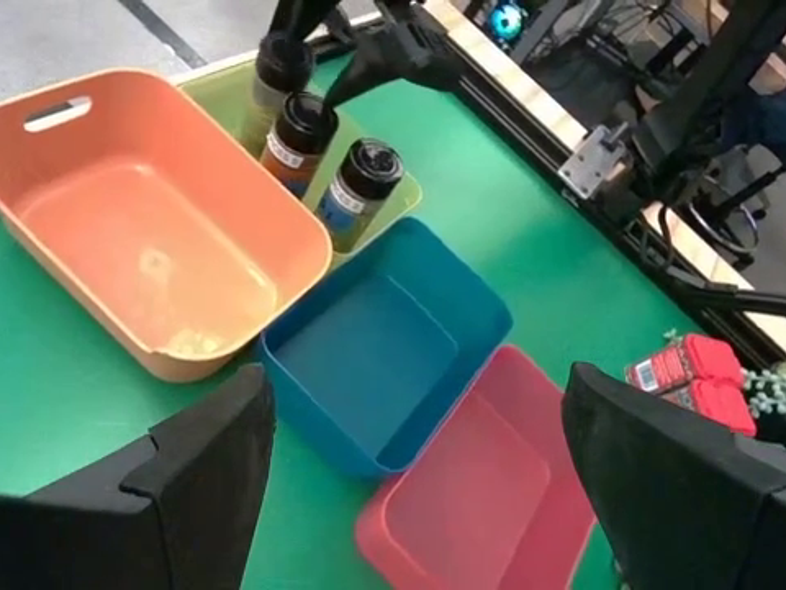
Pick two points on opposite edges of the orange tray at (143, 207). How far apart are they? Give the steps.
Real size ≈ 15.2 cm
Edge pixels: (63, 284), (218, 126)
Apparent size = √((218 - 63)² + (284 - 126)²) = 221 px
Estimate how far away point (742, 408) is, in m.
0.477
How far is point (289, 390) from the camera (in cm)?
33.7
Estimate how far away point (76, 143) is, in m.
0.377
